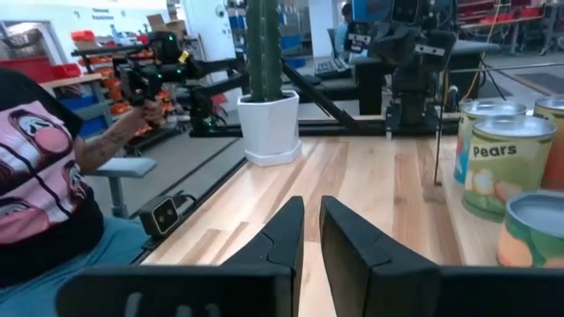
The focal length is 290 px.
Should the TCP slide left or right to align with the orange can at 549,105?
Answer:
right
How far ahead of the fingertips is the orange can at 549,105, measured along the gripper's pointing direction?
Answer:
Estimated 25.2 centimetres.
